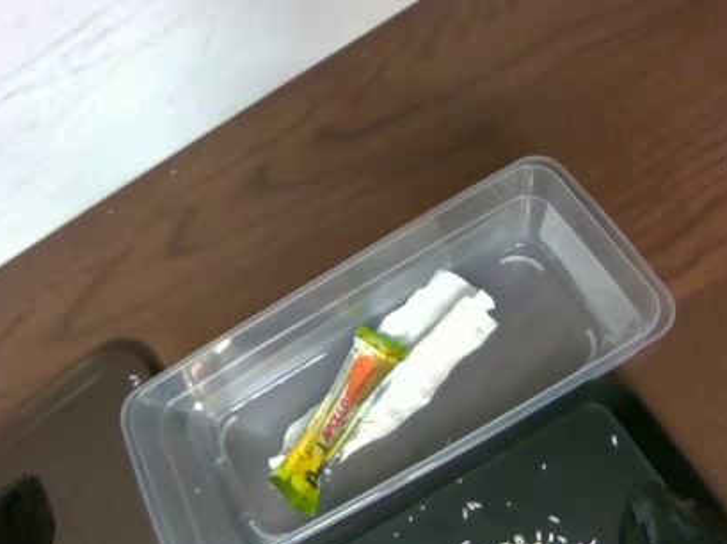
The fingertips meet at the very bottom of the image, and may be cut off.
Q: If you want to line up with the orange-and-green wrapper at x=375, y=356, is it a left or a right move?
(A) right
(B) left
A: A
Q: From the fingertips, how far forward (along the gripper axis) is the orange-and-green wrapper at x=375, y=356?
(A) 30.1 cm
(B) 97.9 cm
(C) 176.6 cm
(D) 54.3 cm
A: A
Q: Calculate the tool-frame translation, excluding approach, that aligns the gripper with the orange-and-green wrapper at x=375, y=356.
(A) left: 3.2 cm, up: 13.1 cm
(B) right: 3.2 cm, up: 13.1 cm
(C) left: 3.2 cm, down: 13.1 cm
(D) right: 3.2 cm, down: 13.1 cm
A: D
